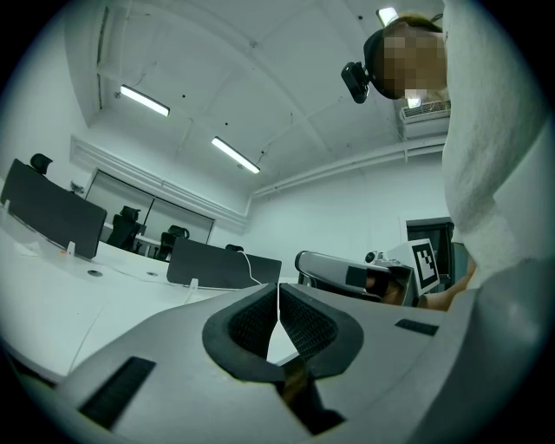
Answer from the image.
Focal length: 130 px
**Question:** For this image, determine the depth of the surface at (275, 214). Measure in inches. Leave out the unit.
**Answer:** 133.7

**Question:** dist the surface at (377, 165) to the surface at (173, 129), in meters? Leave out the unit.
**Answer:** 4.498

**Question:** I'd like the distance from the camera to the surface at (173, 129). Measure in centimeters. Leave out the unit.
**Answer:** 221.3

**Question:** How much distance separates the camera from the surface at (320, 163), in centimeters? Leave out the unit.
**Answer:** 293.9

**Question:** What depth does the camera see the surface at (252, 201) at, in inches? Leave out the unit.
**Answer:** 165.2

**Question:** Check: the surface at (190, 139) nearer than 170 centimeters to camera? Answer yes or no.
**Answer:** no

